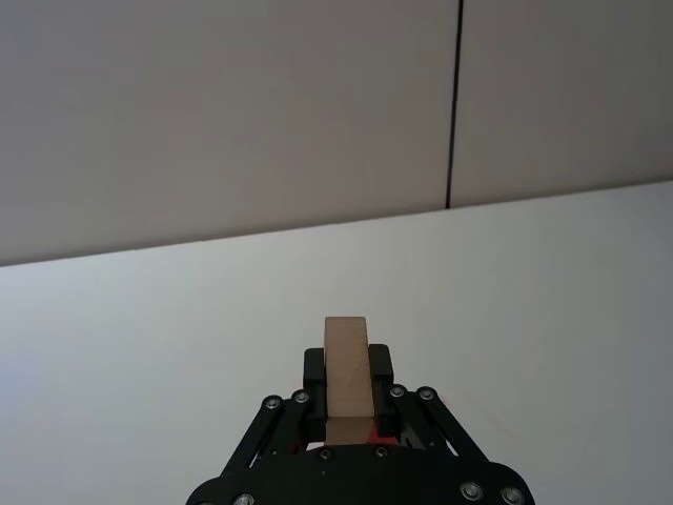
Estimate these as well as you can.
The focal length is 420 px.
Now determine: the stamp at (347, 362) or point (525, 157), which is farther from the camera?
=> The farther one is point (525, 157).
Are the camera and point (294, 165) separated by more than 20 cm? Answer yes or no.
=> yes
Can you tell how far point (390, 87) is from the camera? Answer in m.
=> About 0.348 m from the camera.
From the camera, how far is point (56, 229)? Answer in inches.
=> Roughly 15.9 in.
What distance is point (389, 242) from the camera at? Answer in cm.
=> Maybe 39.2 cm.
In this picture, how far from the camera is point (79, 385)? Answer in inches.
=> Approximately 11.6 in.
